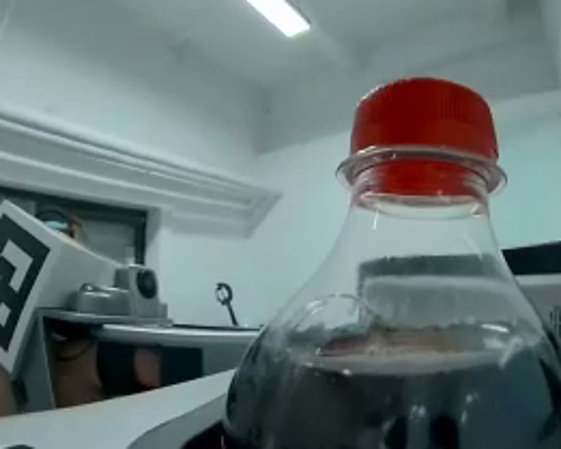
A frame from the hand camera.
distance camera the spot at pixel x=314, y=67 roughly 300.0 cm
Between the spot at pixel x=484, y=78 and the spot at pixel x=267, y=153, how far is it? roughly 217.3 cm
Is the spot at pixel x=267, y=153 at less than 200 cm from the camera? no
